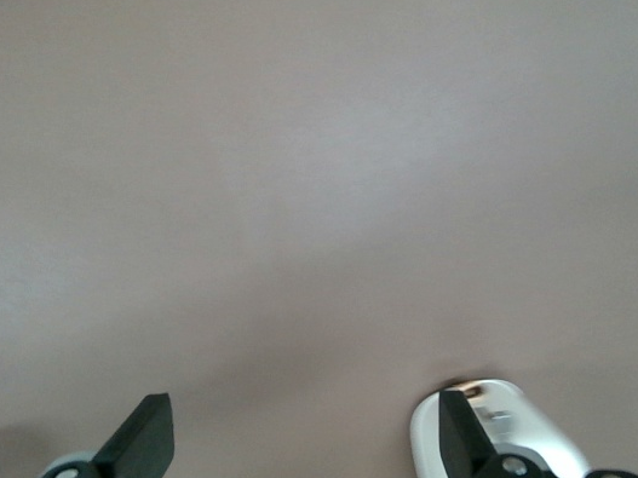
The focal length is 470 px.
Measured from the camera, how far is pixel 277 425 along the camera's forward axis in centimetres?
56.8

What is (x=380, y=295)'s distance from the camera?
1.818 ft

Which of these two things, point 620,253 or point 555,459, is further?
point 620,253

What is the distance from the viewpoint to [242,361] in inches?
22.14

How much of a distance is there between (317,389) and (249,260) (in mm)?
174

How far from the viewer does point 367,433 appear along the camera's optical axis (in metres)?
0.57

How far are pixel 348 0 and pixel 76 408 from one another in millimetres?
574

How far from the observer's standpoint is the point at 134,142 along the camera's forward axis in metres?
0.54

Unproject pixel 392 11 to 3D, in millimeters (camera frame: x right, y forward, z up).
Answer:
(84, 526, 261)

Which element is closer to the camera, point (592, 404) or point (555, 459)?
point (555, 459)

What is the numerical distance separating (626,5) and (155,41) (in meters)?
0.55

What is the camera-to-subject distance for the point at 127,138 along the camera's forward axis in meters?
0.54

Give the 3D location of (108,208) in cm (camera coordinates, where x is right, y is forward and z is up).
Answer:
(-24.3, 54.8, 3.5)

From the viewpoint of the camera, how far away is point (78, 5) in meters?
0.53

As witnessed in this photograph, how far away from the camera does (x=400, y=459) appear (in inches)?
22.46

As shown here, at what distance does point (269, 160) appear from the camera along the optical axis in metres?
0.54

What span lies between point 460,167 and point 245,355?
13.26 inches

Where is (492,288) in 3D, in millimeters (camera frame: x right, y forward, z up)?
(207, 552, -59)

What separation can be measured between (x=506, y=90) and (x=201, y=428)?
0.54m

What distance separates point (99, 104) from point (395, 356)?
45.1 cm

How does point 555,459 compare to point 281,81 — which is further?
point 281,81
